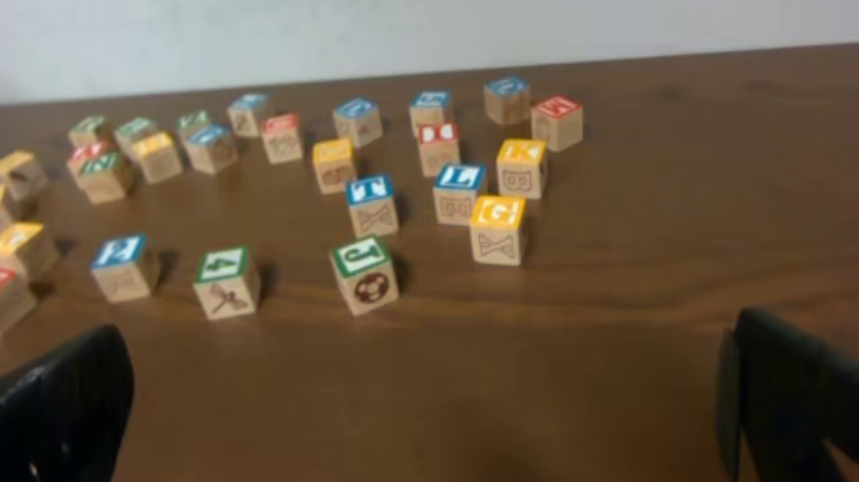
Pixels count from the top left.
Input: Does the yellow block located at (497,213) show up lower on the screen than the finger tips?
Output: no
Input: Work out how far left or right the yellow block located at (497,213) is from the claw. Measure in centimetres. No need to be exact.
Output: 5 right
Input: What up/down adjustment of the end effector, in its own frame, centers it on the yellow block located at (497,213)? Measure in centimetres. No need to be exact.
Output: 11 down
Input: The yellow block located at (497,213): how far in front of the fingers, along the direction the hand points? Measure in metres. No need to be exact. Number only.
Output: 0.24
